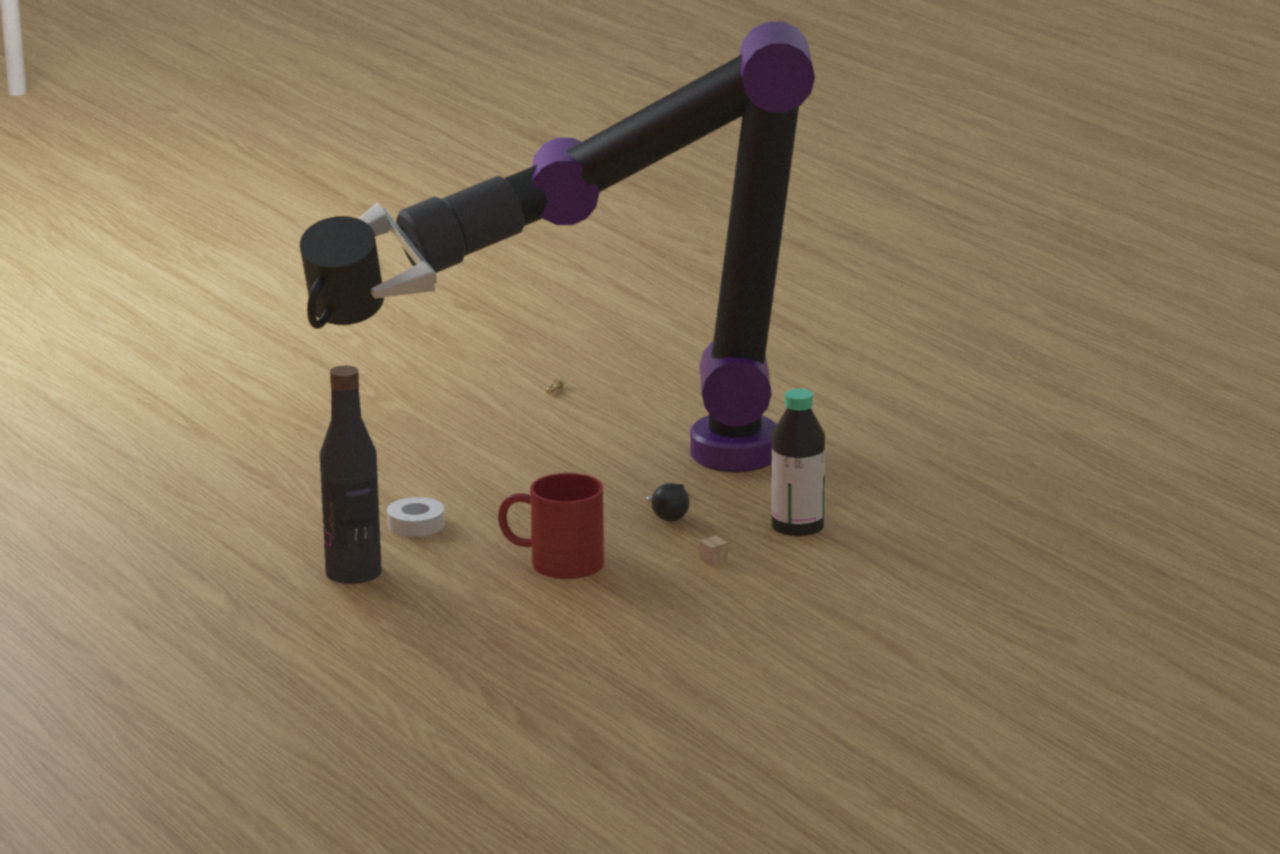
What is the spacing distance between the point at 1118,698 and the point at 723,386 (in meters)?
0.68

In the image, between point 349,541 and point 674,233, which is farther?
point 674,233

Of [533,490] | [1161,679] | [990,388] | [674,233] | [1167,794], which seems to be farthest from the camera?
[674,233]

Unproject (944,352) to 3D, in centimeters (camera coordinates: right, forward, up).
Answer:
(37.6, 408.2, 9.2)

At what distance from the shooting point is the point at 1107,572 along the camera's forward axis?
3.50 meters

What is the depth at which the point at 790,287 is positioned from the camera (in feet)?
14.10

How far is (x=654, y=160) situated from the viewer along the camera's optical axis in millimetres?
3708

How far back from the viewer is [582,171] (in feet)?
12.25

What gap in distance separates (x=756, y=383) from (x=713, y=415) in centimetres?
6.2

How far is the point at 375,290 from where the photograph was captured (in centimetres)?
366.4

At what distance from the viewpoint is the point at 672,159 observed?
4.78 meters

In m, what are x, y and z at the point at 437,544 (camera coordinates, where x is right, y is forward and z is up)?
(-0.219, 3.581, -0.127)

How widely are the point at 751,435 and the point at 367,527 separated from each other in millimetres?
511

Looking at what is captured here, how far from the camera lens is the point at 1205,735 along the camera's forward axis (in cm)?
316.8

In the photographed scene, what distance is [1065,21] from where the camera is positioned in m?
5.42

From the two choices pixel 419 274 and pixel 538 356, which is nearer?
pixel 419 274

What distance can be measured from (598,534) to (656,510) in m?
0.13

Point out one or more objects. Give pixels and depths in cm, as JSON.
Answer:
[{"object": "ball", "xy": [670, 502], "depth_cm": 360.4}, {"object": "bottle", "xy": [798, 468], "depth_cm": 356.0}]
